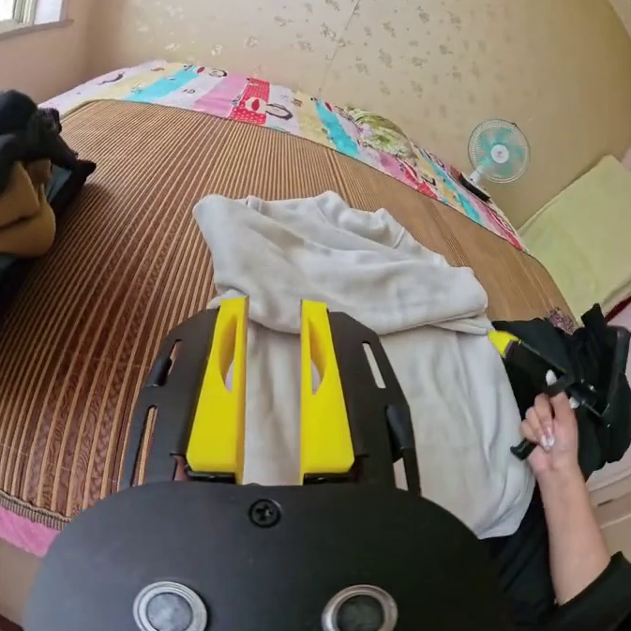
How far does the surface at (413, 179) lie from the point of view of this shot? In cm, please.
=> Approx. 112.6 centimetres.
Guess how far the surface at (63, 434) is from the lens. In cm, please.
=> Approx. 17.0 centimetres.
Is the surface at (451, 350) set back farther from the camera than the surface at (261, 139)? (yes/no)
=> No.
depth from camera for the surface at (279, 418)
In cm, please.
=> Approx. 28.1 centimetres.
From the camera, how far is the surface at (330, 126)? In cm, please.
=> Approx. 109.5 centimetres.
Camera-to-surface at (285, 383) range? In cm, please.
=> Approx. 30.7 centimetres.
